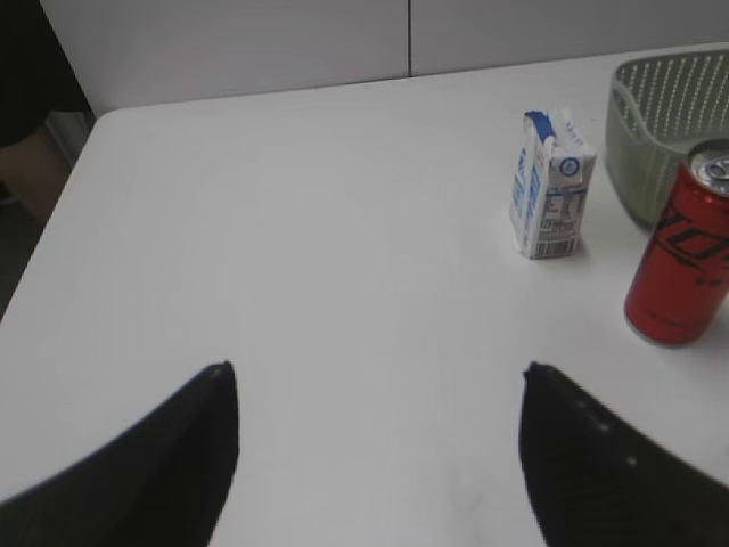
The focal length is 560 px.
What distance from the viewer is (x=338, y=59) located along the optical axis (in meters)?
0.673

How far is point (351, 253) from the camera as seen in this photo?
486mm

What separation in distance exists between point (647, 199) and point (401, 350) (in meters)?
0.232

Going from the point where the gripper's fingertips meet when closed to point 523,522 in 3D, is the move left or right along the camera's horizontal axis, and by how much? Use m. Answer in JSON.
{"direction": "right", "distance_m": 0.088}

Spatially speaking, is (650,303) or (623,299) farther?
(623,299)

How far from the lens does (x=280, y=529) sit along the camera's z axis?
32.9cm

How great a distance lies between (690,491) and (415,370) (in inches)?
13.13

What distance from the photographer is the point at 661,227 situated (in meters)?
0.359

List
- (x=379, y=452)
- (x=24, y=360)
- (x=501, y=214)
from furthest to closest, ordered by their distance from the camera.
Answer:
1. (x=501, y=214)
2. (x=24, y=360)
3. (x=379, y=452)

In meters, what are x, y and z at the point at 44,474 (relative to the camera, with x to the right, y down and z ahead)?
(-0.205, 0.138, 0.358)

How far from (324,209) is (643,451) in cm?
45.8

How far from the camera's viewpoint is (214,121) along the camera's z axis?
0.636m

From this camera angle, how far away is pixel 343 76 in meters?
0.689

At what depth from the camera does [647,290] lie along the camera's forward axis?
38.6 cm

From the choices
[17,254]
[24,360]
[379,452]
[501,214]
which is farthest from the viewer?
[17,254]

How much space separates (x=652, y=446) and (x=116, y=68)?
691mm

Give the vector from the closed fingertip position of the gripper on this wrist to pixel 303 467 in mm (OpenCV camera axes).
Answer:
(-43, 100, 234)

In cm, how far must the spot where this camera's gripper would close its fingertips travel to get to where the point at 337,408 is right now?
27.3

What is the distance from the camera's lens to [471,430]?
369 millimetres

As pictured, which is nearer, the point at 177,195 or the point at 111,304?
the point at 111,304

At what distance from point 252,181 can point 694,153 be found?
0.383 metres

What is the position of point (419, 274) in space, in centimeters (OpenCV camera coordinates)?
(4.3, 1.4, 46.7)

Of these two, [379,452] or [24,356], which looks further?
[24,356]

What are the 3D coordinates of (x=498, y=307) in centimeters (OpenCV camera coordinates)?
(10.2, 3.9, 44.1)

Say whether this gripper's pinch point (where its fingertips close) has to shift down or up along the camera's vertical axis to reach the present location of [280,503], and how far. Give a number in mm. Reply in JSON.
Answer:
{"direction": "down", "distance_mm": 116}

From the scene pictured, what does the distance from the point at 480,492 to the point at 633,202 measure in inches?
10.83

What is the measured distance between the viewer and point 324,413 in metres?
0.380
